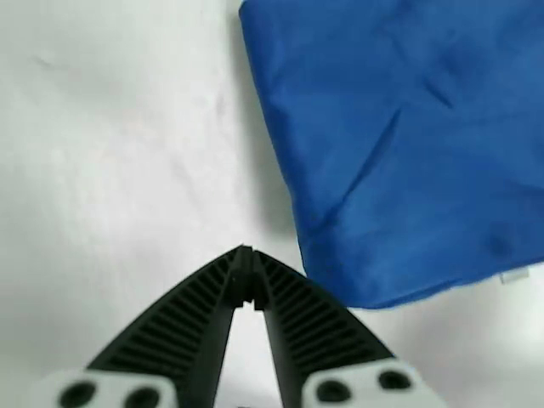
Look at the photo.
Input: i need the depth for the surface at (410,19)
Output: 16.2 cm
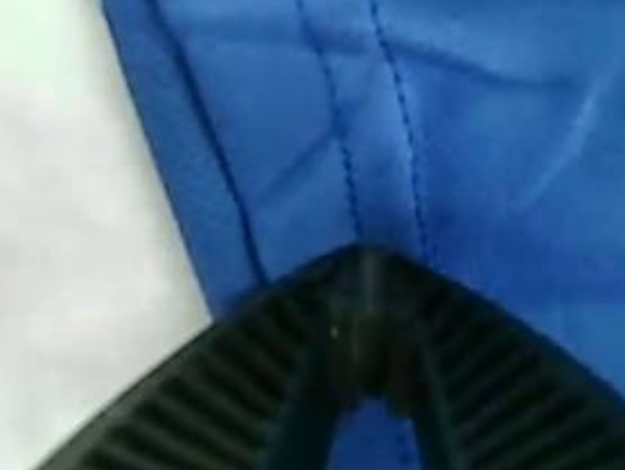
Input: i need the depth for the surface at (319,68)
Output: 11.4 cm
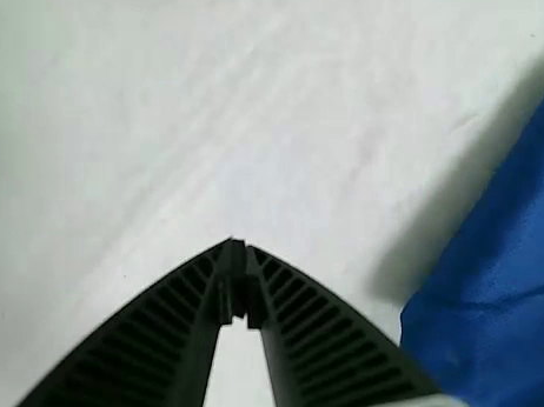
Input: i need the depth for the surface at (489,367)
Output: 21.5 cm
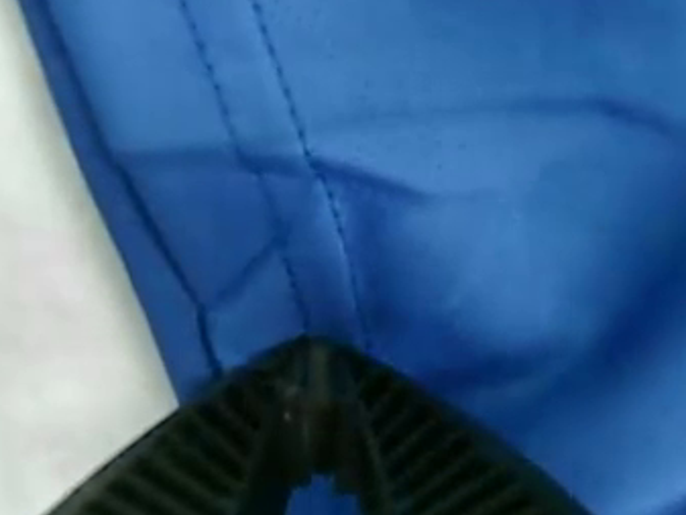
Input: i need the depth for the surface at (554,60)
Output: 11.4 cm
